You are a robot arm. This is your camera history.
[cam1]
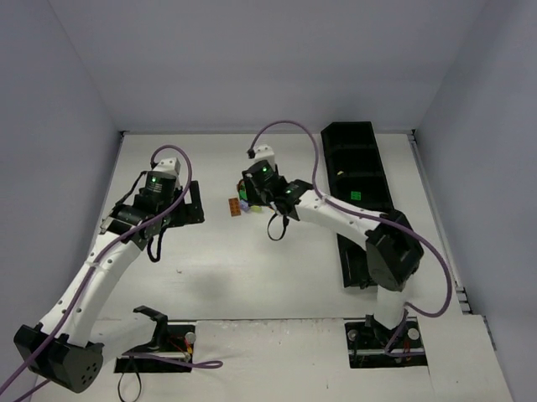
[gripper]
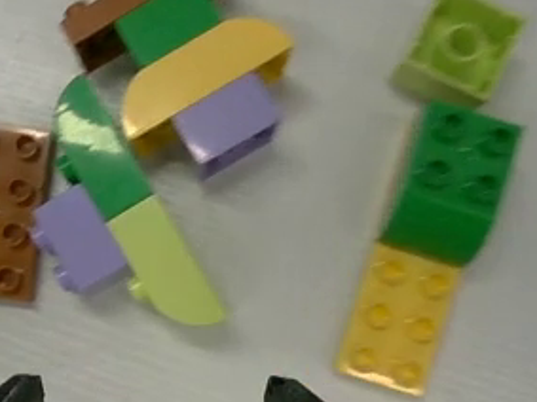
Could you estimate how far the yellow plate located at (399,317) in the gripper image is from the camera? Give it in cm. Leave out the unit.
26.7
